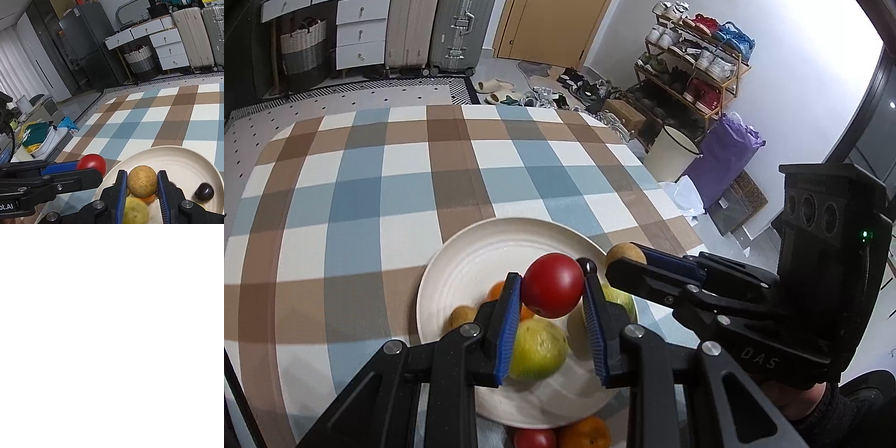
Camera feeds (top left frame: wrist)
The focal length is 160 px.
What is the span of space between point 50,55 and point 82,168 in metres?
3.67

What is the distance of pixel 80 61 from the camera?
9.115ft

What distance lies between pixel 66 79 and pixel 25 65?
4.405 feet

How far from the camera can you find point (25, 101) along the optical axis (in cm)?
167.5

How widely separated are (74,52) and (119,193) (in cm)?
298.3

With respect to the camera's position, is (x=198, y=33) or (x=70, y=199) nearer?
(x=70, y=199)

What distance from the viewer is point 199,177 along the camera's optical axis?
0.653 feet

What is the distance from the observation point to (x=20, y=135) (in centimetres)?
100.7

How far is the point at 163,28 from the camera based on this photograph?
1.70 m

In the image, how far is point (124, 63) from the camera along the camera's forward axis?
2469 millimetres

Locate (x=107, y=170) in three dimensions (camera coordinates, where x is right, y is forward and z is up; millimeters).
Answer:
(-14, 349, -138)

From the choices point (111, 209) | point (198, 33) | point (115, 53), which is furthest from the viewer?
point (115, 53)

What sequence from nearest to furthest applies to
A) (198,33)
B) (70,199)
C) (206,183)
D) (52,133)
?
(206,183) → (70,199) → (52,133) → (198,33)

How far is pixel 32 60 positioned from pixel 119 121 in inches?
157.83

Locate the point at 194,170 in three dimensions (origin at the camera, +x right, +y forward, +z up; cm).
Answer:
(13.6, 21.5, -9.5)

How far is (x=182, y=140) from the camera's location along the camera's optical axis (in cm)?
30.2

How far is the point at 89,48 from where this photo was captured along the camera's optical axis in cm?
246.5

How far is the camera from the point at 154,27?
174.2 centimetres

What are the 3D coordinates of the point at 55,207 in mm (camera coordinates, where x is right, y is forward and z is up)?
(-155, 316, -226)

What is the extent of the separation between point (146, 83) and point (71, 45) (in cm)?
156.6

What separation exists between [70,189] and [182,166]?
0.678ft

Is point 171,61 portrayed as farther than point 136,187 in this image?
Yes

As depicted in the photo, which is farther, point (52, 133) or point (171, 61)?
point (171, 61)
